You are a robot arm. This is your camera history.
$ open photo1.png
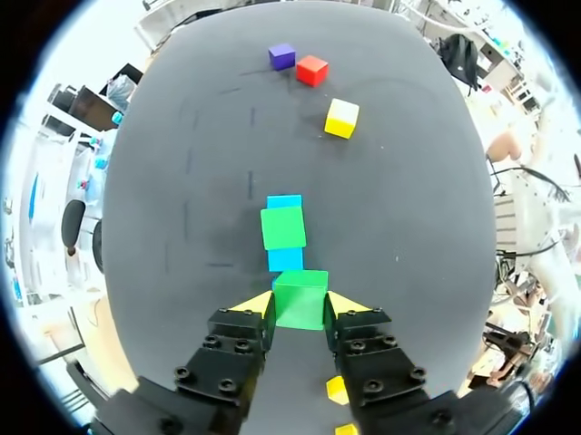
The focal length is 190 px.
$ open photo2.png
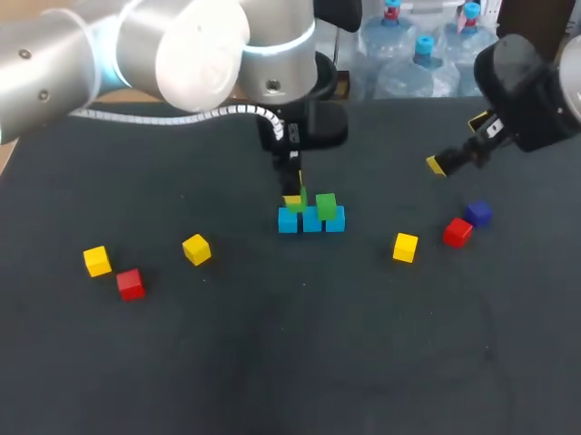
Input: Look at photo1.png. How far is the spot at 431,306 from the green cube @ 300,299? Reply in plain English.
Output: The 3D distance between the spot at 431,306 and the green cube @ 300,299 comes to 0.199 m.
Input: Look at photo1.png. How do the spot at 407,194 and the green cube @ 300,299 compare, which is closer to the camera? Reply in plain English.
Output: Measured from the camera, the closer of the spot at 407,194 and the green cube @ 300,299 is the green cube @ 300,299.
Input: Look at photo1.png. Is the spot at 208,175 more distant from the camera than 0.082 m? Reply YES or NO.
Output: YES
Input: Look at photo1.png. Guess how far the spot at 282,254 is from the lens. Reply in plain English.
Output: The spot at 282,254 has a depth from the camera of 0.164 m.
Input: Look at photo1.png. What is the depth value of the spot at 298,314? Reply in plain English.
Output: The z-distance from the camera to the spot at 298,314 is 0.106 m.
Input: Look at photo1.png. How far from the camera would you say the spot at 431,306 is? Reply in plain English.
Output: Along the camera's viewing axis, the spot at 431,306 is 0.185 m out.
